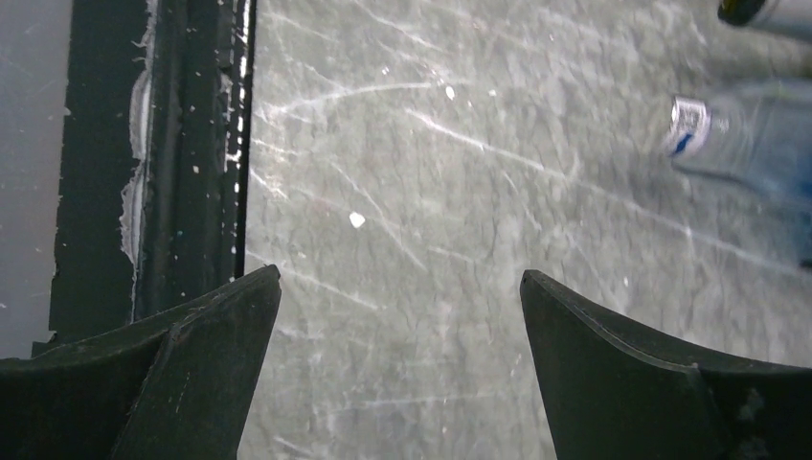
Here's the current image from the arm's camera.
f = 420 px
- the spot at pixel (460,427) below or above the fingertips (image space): Below.
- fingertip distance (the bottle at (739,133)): 0.192 metres.
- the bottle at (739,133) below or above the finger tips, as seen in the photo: Above.
